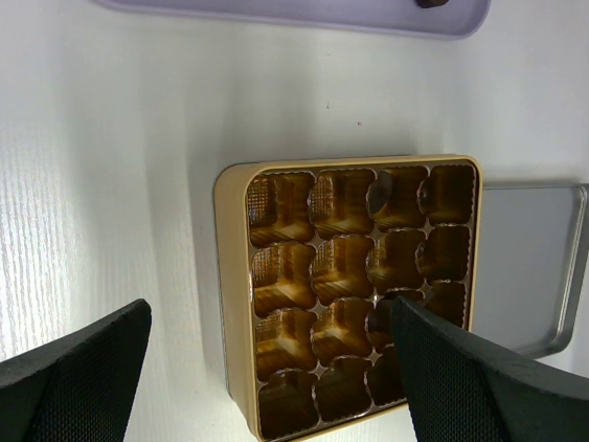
### Need the left-right offset of the lilac tray at (457, 20) wrt the fingertips. Give it in centimeters. Positive means right.
14.7

### how far forward along the approach axis is the lilac tray at (457, 20) relative to the finger tips
Give it in centimeters.
26.1

